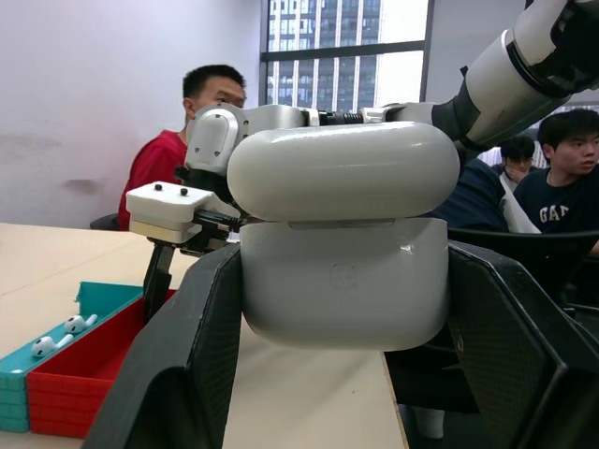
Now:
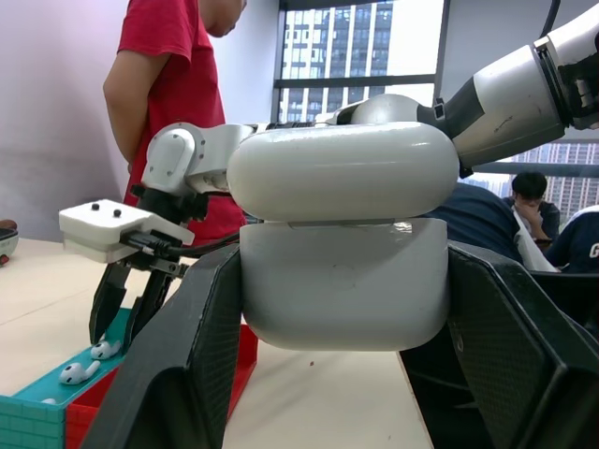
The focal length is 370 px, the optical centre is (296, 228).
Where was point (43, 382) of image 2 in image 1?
[16, 355]
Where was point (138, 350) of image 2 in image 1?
on the gripper
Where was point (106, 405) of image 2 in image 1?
on the gripper
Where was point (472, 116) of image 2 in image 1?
moved
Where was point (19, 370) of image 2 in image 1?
out of view
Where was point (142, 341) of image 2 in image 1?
on the gripper
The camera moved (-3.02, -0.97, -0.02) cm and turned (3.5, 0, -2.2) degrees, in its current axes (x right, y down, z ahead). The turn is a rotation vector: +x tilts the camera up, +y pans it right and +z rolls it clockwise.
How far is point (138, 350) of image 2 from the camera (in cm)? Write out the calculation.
Match in image 1: it moves with the camera, so can't triangulate
Estimated depth ≈ 6.2 cm
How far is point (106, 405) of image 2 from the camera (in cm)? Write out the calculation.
Match in image 1: it moves with the camera, so can't triangulate
Estimated depth ≈ 5.7 cm
